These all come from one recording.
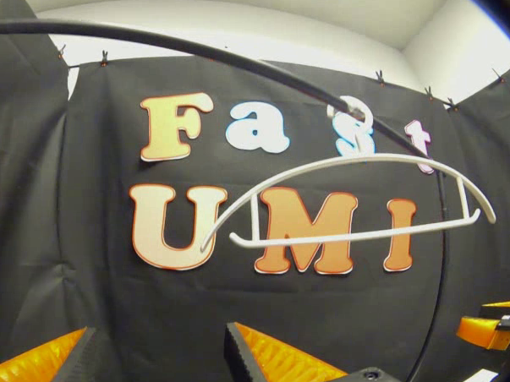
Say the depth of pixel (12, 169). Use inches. 21.0 in
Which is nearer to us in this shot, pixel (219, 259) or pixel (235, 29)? pixel (219, 259)
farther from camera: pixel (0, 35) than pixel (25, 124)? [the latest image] no
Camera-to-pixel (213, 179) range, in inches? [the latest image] 34.6 in
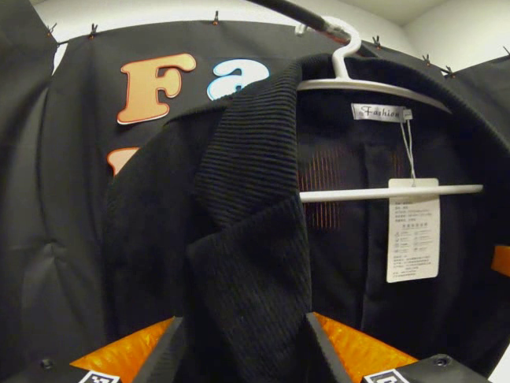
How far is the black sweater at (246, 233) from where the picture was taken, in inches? 5.9 in
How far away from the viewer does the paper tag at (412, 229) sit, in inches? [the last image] 6.3 in
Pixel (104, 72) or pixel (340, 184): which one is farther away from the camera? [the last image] pixel (104, 72)
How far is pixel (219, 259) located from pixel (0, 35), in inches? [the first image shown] 42.1 in
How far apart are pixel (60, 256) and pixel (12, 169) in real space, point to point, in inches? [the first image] 15.3 in
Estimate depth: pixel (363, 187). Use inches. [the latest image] 6.7 in
